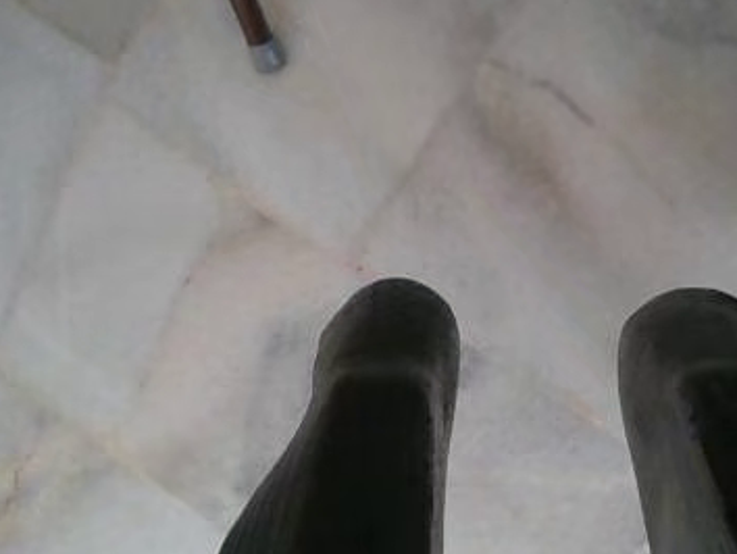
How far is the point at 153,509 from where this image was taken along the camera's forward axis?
2.351ft

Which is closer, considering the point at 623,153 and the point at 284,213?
the point at 623,153

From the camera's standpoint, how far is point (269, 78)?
68.5cm

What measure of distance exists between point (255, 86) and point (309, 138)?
6.3 cm

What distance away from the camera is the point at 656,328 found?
0.090 meters

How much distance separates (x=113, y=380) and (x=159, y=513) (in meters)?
0.117

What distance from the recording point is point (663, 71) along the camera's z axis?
1.938 feet

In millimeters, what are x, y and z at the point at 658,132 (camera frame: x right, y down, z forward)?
(212, -106, 591)

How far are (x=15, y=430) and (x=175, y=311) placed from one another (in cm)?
18.3

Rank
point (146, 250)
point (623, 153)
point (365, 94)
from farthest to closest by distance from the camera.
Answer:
point (146, 250) → point (365, 94) → point (623, 153)

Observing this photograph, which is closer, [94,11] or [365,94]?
[365,94]

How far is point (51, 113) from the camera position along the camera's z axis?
0.749 metres

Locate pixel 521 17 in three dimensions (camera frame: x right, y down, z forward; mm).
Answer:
(115, -195, 624)

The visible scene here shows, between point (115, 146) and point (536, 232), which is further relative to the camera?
point (115, 146)

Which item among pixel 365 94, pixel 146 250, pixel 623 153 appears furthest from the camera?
pixel 146 250

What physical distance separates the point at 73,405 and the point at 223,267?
17.9 cm

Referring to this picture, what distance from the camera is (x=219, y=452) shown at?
2.290 ft

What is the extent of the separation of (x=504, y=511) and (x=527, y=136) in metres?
0.285

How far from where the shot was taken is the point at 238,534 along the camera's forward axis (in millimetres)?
70

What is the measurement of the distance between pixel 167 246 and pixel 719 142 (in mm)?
442

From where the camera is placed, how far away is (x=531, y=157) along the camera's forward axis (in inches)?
24.44

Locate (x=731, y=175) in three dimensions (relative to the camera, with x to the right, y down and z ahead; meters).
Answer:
(0.260, -0.073, 0.575)

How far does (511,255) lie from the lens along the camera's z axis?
0.626m
